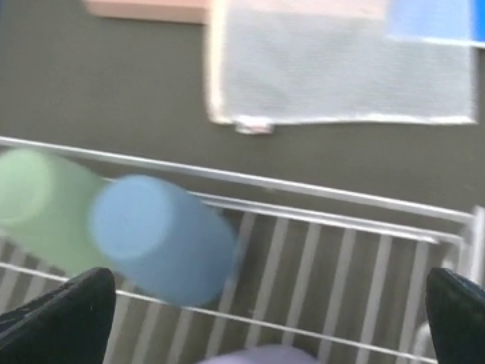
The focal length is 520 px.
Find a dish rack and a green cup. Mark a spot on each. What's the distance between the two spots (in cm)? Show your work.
Dish rack: at (328, 284), depth ~ 42.3 cm
Green cup: at (35, 196), depth ~ 31.9 cm
Difference in the image plane ~ 20.1 cm
Depth difference = 42.3 - 31.9 = 10.4 cm
Distance = sqrt(difference in the image plane**2 + depth difference**2) = sqrt(20.1**2 + 10.4**2) = 22.6 cm
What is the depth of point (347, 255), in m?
0.43
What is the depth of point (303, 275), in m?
0.43
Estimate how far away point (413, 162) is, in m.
0.44
